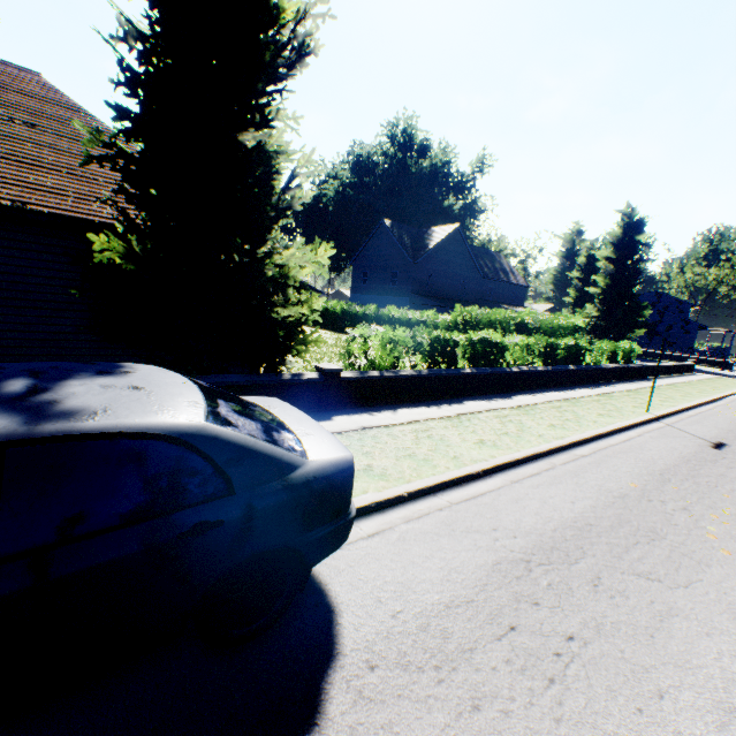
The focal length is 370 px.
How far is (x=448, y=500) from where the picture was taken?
15.5ft

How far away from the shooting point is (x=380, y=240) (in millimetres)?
38865

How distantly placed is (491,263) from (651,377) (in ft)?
94.1

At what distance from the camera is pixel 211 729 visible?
6.52 feet

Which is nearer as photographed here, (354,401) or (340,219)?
(354,401)

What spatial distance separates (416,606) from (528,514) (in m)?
2.29

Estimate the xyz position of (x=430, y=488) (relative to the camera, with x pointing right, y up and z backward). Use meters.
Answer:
(0.82, -1.59, -4.86)

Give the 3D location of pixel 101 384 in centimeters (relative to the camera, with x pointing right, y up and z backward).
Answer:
(-167, -10, -232)

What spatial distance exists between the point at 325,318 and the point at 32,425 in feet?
99.2

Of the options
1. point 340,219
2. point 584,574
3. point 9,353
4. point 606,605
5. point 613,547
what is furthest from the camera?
point 340,219

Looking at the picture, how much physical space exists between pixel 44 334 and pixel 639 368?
24.1 m

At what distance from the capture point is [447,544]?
382cm

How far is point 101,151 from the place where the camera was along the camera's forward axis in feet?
31.6

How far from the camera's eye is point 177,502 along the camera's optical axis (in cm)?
207

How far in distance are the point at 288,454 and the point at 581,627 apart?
271 centimetres

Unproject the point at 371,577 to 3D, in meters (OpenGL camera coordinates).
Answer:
(0.03, -1.84, -3.24)

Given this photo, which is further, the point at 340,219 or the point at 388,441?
the point at 340,219

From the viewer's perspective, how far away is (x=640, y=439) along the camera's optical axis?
846cm

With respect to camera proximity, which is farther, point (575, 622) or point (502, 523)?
point (502, 523)

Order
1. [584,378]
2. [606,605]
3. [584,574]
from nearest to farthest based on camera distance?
[606,605]
[584,574]
[584,378]

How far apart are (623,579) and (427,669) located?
7.68ft

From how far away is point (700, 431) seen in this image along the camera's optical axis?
9.82m

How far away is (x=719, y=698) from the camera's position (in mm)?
2459
